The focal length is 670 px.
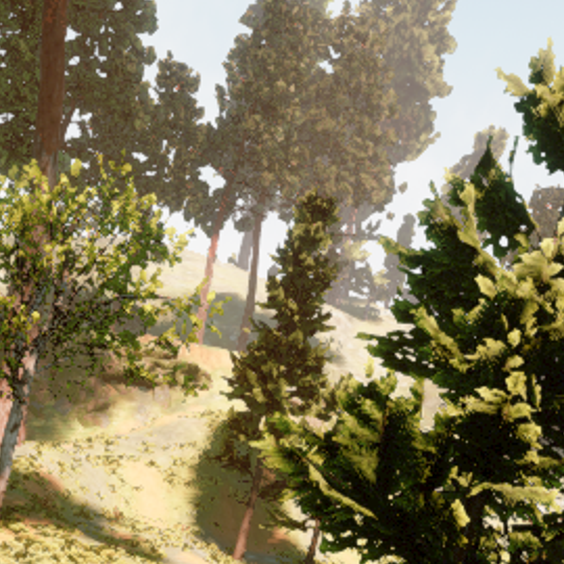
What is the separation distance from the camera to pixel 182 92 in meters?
59.7

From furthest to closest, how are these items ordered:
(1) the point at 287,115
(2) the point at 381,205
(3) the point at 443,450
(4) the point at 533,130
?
(2) the point at 381,205 > (1) the point at 287,115 > (4) the point at 533,130 > (3) the point at 443,450

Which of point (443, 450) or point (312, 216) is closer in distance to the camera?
point (443, 450)

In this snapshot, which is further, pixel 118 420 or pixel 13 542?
pixel 118 420

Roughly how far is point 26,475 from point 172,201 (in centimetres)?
3405

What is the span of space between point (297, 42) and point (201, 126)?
10189 mm

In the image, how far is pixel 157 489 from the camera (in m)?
30.4

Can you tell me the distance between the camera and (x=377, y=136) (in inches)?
2745

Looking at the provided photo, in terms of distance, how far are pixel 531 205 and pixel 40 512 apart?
66.1 meters

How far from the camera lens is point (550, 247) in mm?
9368

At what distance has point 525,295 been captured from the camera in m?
9.34

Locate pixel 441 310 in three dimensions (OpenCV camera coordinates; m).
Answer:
(2.87, 0.59, 12.36)

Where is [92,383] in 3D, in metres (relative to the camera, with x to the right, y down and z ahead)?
(-12.17, 6.60, 42.13)

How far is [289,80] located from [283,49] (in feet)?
8.96

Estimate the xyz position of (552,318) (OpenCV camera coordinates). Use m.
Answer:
(3.79, 0.58, 9.63)

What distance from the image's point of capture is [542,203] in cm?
7324

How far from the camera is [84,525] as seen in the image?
2369 cm

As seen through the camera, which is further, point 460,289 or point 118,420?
point 118,420

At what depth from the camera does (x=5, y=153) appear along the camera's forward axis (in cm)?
3793

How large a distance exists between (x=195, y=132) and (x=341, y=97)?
16025 mm

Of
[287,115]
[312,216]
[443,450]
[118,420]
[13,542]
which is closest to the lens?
[443,450]

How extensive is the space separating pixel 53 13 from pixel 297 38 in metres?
31.6

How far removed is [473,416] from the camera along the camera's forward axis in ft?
30.7
